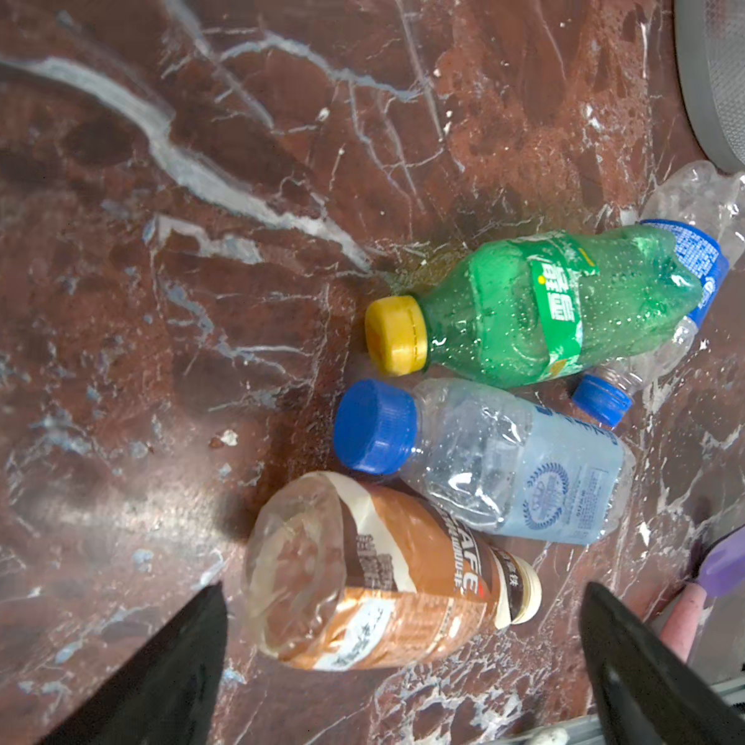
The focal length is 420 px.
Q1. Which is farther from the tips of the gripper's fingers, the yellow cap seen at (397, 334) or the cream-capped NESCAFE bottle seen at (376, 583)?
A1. the yellow cap

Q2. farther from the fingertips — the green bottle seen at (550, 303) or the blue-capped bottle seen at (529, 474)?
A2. the green bottle

